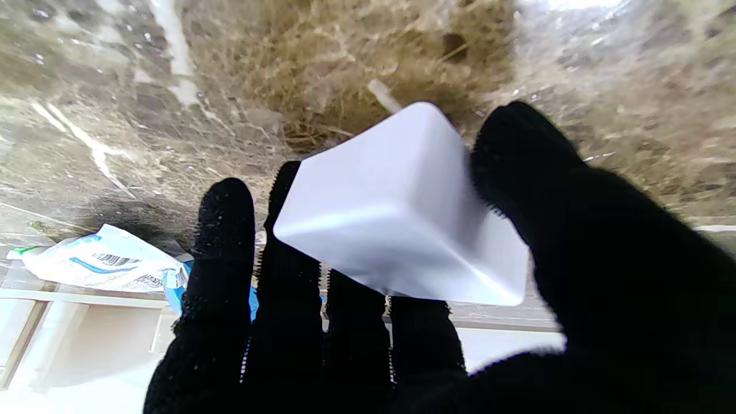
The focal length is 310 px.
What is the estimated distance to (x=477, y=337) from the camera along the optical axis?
0.603 m

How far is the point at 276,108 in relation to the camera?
0.343ft

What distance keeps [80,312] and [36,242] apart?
0.400 m

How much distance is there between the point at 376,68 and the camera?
8.8cm

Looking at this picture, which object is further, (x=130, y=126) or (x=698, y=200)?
(x=698, y=200)

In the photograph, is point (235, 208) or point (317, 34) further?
point (235, 208)

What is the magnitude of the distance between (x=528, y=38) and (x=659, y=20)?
0.093ft

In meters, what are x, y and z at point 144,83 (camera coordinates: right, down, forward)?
(-0.067, -0.038, 0.098)

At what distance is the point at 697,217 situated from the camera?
15.4 cm

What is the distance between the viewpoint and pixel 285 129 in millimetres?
114

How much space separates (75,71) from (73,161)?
65 millimetres

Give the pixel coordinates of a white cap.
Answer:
[397, 219]

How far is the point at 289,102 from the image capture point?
3.99 inches

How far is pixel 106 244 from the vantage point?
17.9cm

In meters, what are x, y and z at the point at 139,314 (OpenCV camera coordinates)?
(-0.393, 0.196, 0.563)

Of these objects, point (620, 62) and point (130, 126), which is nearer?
point (620, 62)

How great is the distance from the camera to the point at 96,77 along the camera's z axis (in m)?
0.097

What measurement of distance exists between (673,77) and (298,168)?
11.4 centimetres
